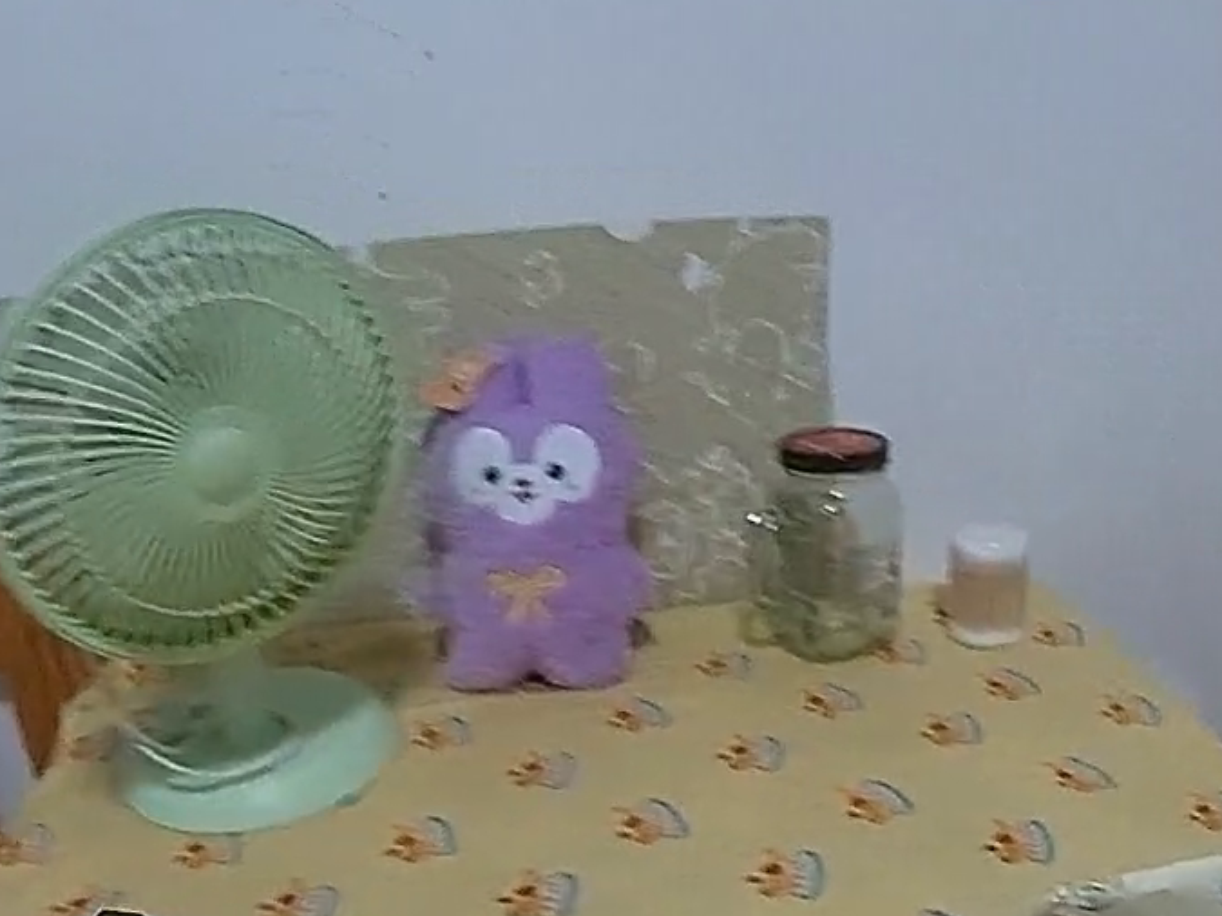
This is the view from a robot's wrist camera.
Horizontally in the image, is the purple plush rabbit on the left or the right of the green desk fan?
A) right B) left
A)
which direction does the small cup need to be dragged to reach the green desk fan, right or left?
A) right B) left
B)
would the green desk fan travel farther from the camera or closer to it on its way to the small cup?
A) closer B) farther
B)
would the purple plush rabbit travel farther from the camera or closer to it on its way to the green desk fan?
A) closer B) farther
A)
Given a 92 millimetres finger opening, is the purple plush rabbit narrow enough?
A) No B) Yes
A)
